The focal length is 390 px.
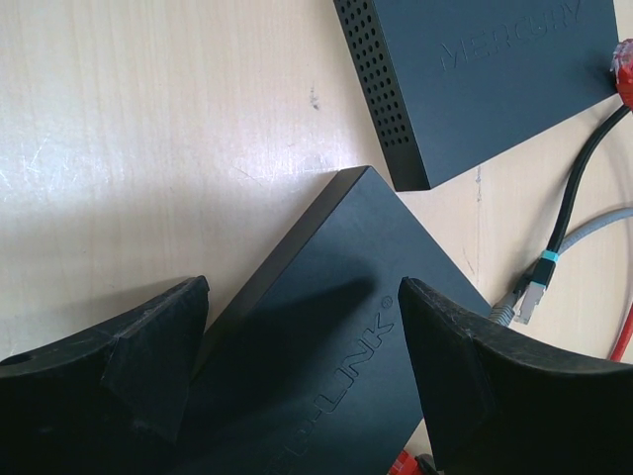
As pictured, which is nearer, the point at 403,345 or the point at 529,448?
the point at 529,448

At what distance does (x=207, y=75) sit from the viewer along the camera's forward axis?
14.4 cm

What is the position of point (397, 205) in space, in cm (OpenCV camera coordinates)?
(3.1, -1.5, 15.5)

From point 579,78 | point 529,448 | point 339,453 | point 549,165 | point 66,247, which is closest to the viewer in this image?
point 529,448

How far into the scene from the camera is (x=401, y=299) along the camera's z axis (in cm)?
14.9

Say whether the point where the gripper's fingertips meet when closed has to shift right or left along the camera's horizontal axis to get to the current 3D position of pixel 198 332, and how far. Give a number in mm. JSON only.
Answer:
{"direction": "left", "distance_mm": 36}

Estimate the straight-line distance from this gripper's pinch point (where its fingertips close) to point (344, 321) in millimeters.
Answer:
21

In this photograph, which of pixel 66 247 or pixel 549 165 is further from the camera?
pixel 549 165

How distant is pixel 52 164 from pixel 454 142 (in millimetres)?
153

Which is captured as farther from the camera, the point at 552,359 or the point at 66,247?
the point at 66,247

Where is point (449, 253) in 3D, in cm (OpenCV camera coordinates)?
(6.9, 0.6, 20.4)

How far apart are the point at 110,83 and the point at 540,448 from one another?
0.15m

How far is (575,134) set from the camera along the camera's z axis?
24.2 cm

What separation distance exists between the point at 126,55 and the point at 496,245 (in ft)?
0.66

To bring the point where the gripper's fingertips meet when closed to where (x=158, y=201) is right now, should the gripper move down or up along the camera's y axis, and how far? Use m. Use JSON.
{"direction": "up", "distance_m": 0.031}

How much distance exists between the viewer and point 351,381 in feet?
0.50

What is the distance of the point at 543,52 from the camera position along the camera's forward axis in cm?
18.7

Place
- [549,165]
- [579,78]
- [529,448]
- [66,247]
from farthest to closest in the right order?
[549,165], [579,78], [66,247], [529,448]

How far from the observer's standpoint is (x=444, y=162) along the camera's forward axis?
0.17 meters

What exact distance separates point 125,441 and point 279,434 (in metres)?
0.07

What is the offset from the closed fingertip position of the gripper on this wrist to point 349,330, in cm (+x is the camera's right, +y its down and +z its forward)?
(1.8, 1.8, 0.1)

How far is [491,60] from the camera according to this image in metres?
0.17

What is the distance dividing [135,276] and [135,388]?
5.9 cm

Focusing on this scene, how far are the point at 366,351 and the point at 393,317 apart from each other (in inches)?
0.71

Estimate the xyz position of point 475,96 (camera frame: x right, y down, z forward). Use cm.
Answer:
(6.9, -6.5, 17.0)

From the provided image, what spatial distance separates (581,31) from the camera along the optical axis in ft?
0.65

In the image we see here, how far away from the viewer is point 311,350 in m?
0.14
